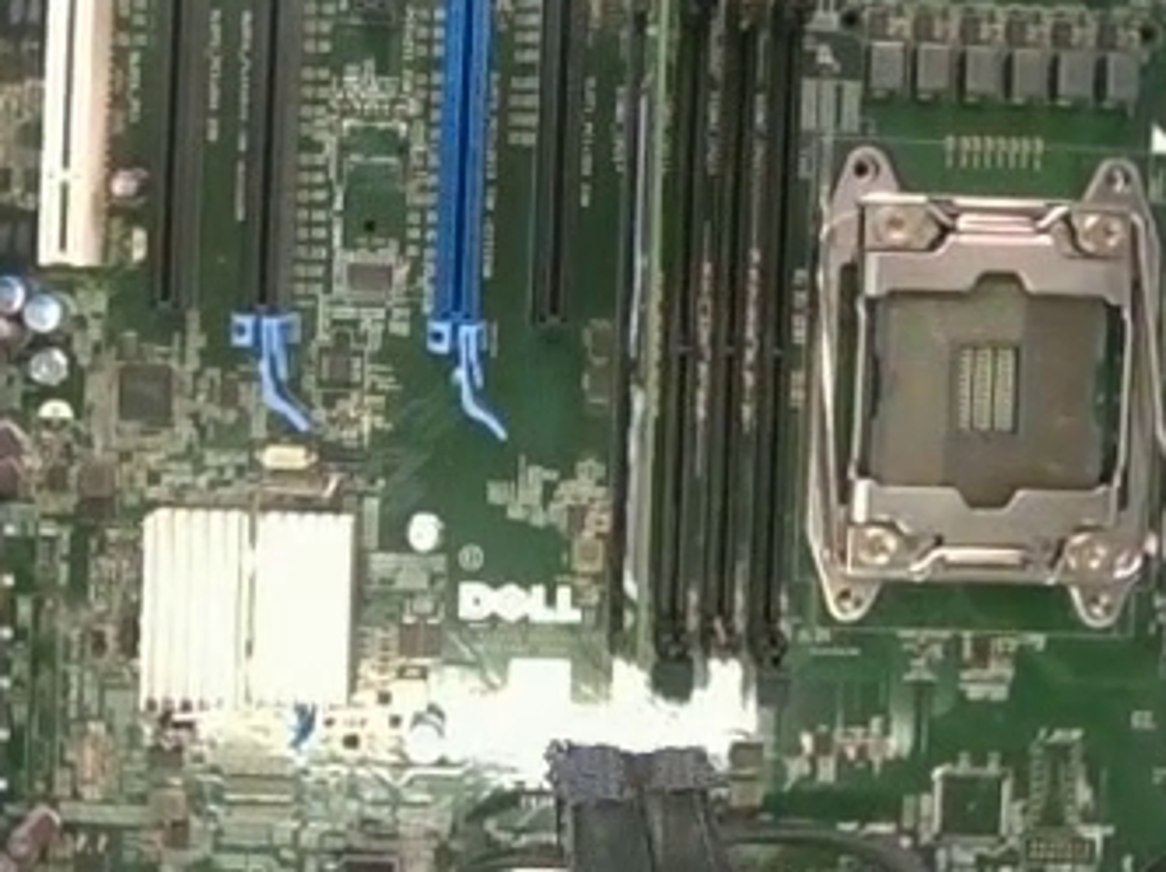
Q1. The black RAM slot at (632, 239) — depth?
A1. 30.1 cm

